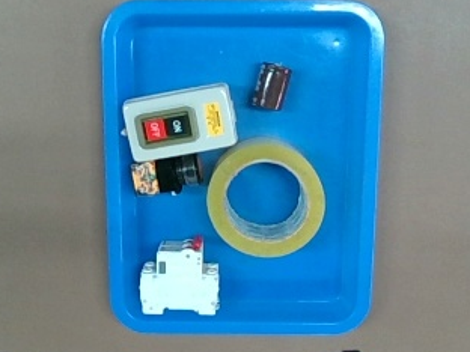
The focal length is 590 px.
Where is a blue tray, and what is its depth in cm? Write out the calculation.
Location: (164, 45)
Edges: (243, 0), (243, 333)
Size in the image = 333 - 0 = 333 px
Physical size ≈ 32.9 cm
Depth = focal length · physical size / size in the image = 590 · 32.9 / 333 = 58.3 cm
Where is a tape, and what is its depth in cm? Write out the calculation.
Location: (255, 239)
Edges: (207, 197), (324, 197)
Size in the image = 324 - 207 = 117 px
Physical size ≈ 11.0 cm
Depth = focal length · physical size / size in the image = 590 · 11.0 / 117 = 55.5 cm
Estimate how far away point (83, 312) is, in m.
0.630
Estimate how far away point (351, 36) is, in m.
0.562
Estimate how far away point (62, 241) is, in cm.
61.5
